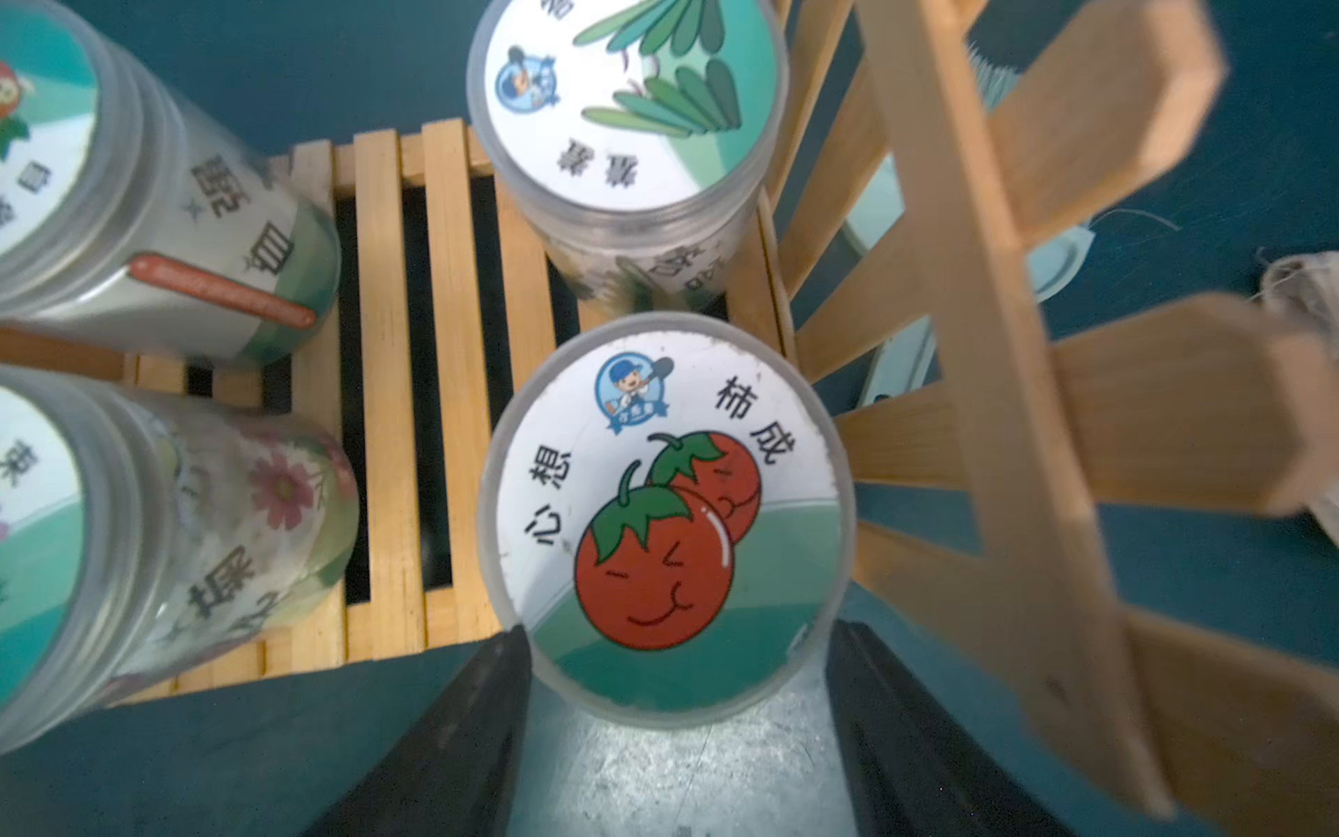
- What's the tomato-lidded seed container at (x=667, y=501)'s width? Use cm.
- 8.5 cm
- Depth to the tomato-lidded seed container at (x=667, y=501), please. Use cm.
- 10.6 cm
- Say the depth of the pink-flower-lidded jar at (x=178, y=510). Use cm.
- 11.8 cm
